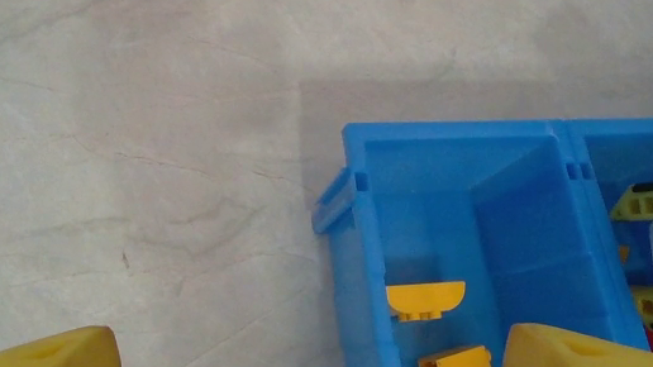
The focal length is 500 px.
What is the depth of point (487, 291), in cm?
38.9
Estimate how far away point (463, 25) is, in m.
0.484
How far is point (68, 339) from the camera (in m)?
0.083
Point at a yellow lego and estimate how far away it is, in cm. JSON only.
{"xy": [413, 301], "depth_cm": 33.1}
